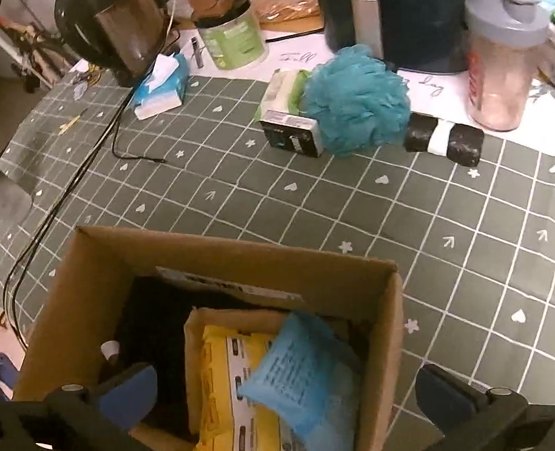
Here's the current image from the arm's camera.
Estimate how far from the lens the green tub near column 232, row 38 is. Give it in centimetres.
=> Roughly 58.7 centimetres.
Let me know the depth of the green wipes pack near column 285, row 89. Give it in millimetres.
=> Roughly 552 millimetres.
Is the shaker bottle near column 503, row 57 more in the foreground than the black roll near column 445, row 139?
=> Yes.
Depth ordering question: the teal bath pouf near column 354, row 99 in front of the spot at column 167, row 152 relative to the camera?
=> Yes.
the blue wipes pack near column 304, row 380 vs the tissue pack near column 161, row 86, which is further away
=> The tissue pack.
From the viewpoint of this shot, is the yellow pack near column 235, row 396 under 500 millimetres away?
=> Yes.
